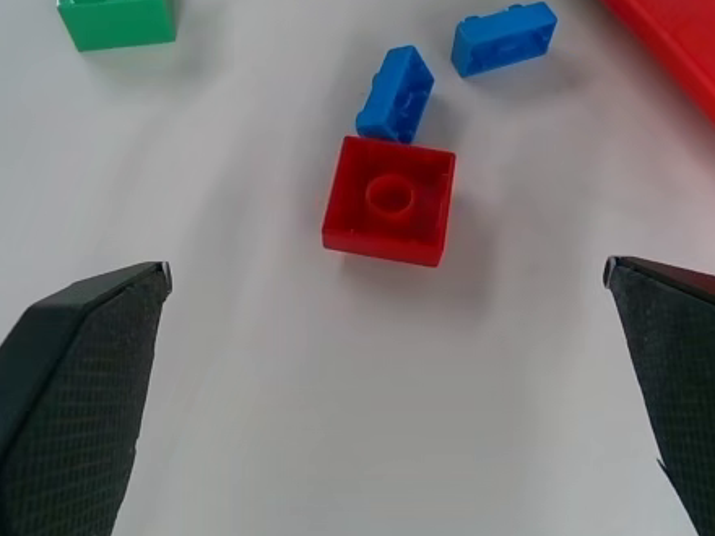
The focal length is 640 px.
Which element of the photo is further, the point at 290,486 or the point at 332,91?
the point at 332,91

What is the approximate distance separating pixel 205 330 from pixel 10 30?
0.14 meters

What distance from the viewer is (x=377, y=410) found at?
167 mm

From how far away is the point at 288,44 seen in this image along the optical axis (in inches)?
8.52

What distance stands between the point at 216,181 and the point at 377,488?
0.328 ft

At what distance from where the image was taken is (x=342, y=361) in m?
0.17

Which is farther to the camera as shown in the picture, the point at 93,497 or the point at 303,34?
the point at 303,34

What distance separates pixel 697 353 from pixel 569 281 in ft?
0.33

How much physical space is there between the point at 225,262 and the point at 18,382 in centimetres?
12.0

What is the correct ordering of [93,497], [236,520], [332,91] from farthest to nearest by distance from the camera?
[332,91]
[236,520]
[93,497]

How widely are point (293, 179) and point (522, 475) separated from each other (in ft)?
0.34

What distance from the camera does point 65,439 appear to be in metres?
0.07

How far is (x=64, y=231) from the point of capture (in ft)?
0.62

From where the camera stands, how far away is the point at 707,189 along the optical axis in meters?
0.19

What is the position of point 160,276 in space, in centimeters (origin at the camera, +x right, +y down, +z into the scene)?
(-3.2, 0.1, 10.6)

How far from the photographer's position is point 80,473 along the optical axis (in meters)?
0.07

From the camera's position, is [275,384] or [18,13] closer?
[275,384]

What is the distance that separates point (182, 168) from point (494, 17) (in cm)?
10.9

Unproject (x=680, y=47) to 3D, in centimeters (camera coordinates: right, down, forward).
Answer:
(9.7, -6.6, 18.7)

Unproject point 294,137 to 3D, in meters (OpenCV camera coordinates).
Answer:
(-0.020, -0.042, 0.201)

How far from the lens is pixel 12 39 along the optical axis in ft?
0.72

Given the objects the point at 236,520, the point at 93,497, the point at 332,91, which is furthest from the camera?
the point at 332,91

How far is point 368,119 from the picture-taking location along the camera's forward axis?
17.8 centimetres
